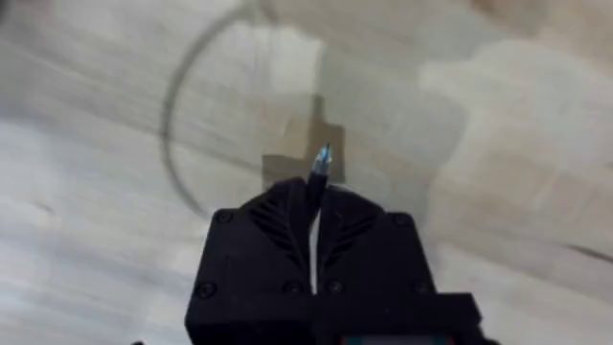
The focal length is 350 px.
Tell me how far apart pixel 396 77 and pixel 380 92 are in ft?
0.040

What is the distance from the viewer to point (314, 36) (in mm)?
195

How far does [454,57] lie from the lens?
201 mm

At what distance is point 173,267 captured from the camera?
25.3 centimetres

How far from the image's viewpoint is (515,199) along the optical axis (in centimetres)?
23.7

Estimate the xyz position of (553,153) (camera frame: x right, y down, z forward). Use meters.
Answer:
(0.156, -0.009, 0.225)

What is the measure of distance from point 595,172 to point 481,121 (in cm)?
9.0

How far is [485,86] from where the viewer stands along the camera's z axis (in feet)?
0.682

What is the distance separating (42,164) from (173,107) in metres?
0.095

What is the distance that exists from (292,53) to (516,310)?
257 mm

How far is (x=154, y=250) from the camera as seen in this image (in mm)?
247

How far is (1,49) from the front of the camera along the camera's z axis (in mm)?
195

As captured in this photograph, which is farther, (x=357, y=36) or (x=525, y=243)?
(x=525, y=243)

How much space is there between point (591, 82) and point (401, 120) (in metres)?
0.114

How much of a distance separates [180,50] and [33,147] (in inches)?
4.50

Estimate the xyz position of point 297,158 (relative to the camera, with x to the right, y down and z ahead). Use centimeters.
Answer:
(-0.9, -0.6, 22.3)

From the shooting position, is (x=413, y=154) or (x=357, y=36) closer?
(x=357, y=36)

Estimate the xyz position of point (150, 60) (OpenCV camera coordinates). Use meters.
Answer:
(-0.091, -0.061, 0.199)

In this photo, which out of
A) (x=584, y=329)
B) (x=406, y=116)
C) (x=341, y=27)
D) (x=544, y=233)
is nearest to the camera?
(x=341, y=27)

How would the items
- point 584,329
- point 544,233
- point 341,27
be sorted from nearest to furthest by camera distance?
point 341,27 < point 544,233 < point 584,329

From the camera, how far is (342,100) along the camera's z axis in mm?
209

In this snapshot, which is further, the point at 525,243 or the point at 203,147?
the point at 525,243

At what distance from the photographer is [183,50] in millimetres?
197
